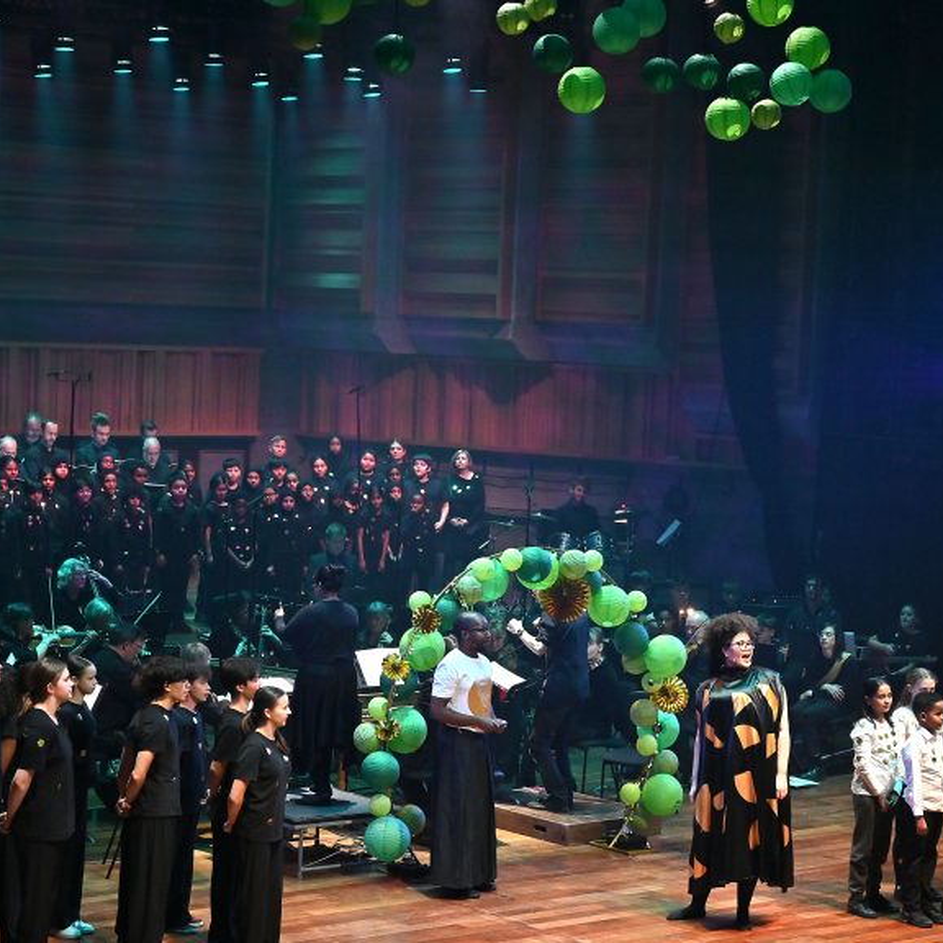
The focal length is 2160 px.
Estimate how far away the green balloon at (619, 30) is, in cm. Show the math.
Edge pixels: (591, 31), (640, 31)
True size ~ 24.1 cm
Size in the image = 640 - 591 = 49 px
Depth = focal length * true size / size in the image = 2160 * 24.1 / 49 = 1062.4 cm
